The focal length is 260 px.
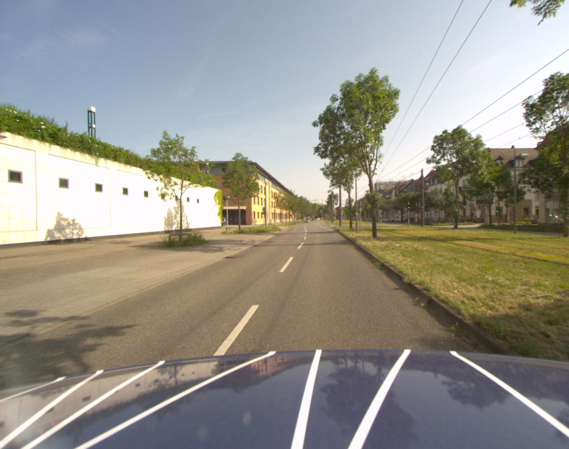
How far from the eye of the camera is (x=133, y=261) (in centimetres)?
1127

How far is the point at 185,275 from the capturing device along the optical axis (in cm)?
883

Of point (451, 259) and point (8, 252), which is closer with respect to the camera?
point (451, 259)

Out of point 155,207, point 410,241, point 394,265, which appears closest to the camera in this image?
point 394,265

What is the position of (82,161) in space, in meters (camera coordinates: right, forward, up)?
(-12.49, 18.44, 4.04)

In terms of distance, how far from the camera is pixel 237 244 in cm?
1797

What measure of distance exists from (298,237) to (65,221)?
1499cm

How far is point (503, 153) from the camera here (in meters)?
52.4

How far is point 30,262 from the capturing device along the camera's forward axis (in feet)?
36.7

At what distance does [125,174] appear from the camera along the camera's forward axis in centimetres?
2204

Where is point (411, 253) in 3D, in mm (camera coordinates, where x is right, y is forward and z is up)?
(4798, 9271, -1107)

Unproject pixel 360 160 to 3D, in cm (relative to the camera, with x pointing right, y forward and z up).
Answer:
(477, 1545, 393)

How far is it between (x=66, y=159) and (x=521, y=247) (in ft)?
80.9

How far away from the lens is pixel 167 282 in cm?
783

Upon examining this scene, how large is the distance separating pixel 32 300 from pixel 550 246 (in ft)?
58.0

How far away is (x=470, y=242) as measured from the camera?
12.6 m

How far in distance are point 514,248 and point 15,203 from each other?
23.6m

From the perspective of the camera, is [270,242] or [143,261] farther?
[270,242]

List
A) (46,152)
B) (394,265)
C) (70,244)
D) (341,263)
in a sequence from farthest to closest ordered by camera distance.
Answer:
(70,244) > (46,152) > (341,263) > (394,265)

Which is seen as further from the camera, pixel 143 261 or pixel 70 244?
pixel 70 244

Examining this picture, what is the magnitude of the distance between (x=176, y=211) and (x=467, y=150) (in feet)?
97.4

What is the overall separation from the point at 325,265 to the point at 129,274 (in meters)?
6.19

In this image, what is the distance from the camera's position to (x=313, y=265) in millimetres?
9176
